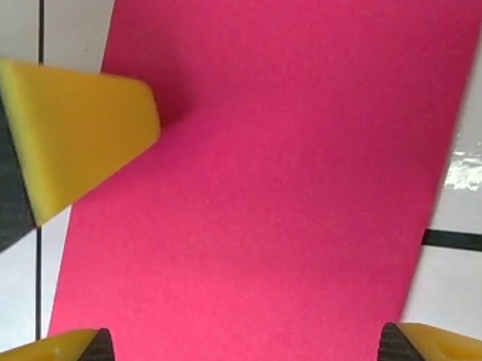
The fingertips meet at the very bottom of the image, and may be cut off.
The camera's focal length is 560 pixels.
Question: Seen from my wrist camera, is the paper at column 319, row 87 above or below my line, and how far? I need it in millimeters.
Answer: up 19

Question: I want to know how far the paper at column 319, row 87 is from the camera. I need it in millimeters.
Answer: 153

Question: sideways offset the paper at column 319, row 87 vs gripper
I need it in millimeters.
Answer: right 21

